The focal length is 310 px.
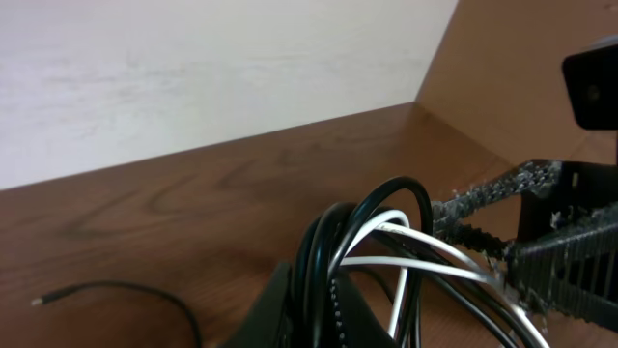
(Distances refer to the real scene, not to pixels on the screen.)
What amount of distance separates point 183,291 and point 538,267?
34.2 centimetres

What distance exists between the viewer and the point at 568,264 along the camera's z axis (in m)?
0.133

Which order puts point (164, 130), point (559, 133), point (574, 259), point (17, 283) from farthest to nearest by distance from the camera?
point (559, 133) → point (164, 130) → point (17, 283) → point (574, 259)

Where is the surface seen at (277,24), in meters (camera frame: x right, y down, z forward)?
(-0.055, -0.243, 0.507)

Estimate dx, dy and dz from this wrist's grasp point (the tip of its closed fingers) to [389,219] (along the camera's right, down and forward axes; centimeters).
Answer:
(2.8, -1.8, 1.4)

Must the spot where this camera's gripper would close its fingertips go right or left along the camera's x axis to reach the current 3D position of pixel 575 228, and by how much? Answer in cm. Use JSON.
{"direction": "right", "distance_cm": 11.5}

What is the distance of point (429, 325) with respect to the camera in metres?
0.396

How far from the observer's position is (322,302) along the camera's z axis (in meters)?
0.074

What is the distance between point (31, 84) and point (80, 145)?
0.095 meters

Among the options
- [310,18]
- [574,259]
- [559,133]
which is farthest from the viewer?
[559,133]

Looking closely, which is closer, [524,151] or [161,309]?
[161,309]

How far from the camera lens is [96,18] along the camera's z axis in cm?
35.5

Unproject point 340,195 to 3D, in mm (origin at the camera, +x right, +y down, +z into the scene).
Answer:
(51, 37, 549)

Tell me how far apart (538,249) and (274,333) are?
0.430ft

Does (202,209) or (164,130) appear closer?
(202,209)

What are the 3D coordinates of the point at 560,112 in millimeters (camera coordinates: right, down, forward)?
(554, -138, 689)

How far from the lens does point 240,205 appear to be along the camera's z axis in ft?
1.564

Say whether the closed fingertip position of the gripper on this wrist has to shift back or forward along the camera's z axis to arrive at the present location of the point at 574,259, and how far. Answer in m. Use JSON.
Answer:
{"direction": "forward", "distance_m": 0.037}

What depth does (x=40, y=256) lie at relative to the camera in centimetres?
34.7

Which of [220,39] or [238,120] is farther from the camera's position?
[238,120]

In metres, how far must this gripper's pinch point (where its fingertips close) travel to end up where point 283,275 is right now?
0.013

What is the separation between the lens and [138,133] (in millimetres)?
468

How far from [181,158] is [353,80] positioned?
16.37 inches

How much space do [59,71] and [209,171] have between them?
0.754 ft

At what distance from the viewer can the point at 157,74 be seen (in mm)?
436

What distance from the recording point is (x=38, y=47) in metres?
0.338

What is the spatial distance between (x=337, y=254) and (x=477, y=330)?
1.391 feet
